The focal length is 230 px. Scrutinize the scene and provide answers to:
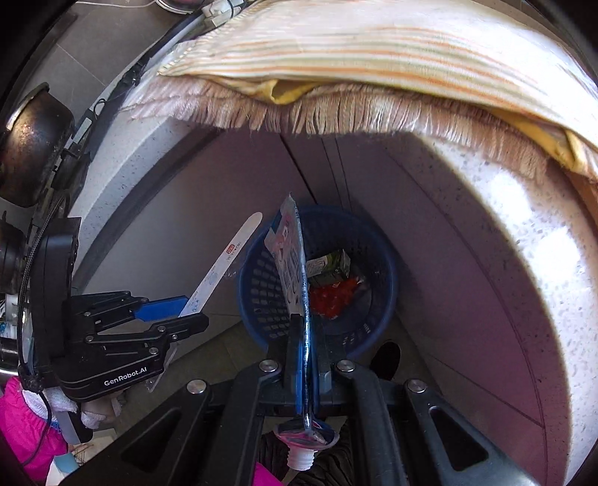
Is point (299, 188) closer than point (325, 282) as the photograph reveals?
Yes

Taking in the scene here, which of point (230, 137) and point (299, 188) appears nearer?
point (230, 137)

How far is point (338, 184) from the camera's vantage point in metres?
0.41

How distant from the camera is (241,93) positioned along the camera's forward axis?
0.435 ft

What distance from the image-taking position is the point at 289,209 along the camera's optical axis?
151 mm

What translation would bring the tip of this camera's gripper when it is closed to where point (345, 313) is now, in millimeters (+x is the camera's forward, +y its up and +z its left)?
(380, -86, -99)

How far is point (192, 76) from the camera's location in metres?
0.15

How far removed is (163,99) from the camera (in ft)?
0.53

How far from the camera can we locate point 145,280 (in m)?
0.35

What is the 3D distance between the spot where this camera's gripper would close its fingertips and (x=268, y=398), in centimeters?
6.6

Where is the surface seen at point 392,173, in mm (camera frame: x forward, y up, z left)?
(180, 75, -79)

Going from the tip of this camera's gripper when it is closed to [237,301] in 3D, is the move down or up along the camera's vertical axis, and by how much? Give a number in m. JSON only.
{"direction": "down", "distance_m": 0.031}

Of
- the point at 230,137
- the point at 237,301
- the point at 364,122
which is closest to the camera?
the point at 364,122

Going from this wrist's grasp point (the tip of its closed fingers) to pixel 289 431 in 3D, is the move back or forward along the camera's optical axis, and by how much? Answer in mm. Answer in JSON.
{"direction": "back", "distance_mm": 45}

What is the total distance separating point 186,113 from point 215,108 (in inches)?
1.21

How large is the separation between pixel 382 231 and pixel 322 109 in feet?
0.81

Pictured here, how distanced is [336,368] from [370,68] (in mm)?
139

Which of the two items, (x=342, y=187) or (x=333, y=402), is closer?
(x=333, y=402)

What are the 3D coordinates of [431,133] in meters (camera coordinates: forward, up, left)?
(0.077, 0.055, -0.056)

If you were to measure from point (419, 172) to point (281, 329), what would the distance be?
0.38 m

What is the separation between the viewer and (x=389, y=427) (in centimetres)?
4.7

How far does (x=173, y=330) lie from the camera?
15.5 cm

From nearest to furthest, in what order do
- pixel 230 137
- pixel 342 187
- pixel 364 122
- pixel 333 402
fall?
1. pixel 333 402
2. pixel 364 122
3. pixel 230 137
4. pixel 342 187

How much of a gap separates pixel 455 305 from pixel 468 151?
0.617 feet

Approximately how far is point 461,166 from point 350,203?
35.2cm

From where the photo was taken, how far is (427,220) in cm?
17.1

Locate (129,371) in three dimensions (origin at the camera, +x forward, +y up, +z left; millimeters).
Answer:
(99, -68, 105)
